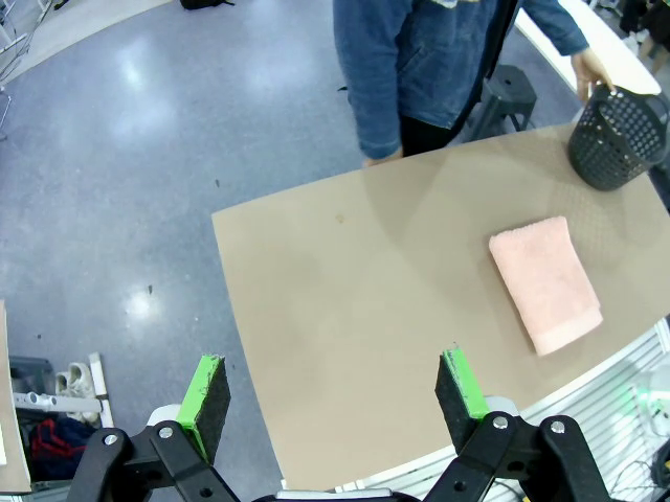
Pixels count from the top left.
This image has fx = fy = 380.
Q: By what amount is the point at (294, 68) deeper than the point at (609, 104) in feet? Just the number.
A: 4.5
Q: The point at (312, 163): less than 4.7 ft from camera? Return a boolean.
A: false
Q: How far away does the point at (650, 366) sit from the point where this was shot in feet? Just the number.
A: 2.6
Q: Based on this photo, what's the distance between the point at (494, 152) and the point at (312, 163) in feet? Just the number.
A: 3.8
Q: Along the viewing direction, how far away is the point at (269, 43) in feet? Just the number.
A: 7.3
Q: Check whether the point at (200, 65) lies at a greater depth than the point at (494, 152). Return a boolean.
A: true
